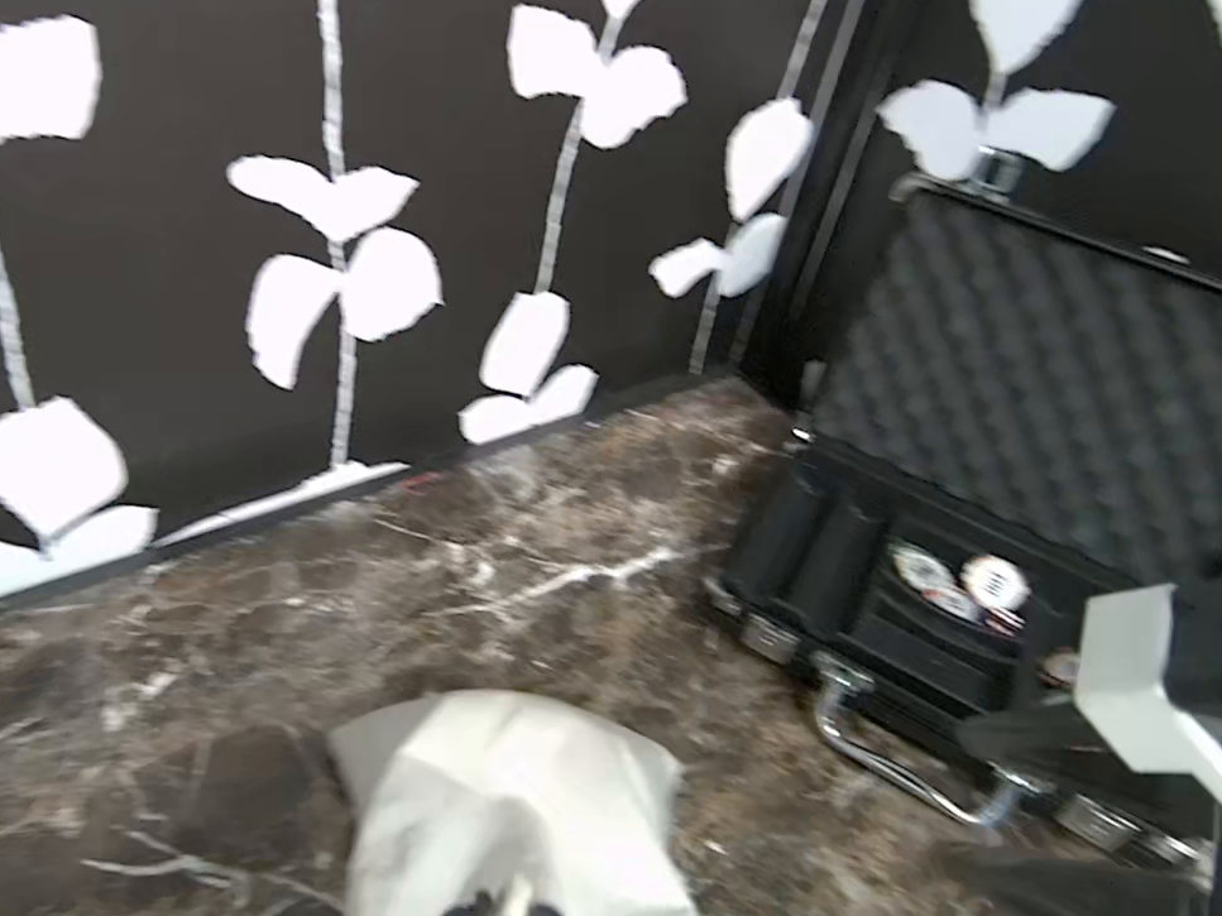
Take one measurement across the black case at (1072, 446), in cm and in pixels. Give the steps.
Physical size ≈ 33.9 cm
Opposite edges: (923, 746), (1169, 255)
Apparent size = √((1169 − 923)² + (746 − 255)²) = 549 px
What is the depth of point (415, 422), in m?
0.69
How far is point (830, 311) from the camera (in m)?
0.84
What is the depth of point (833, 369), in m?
0.69
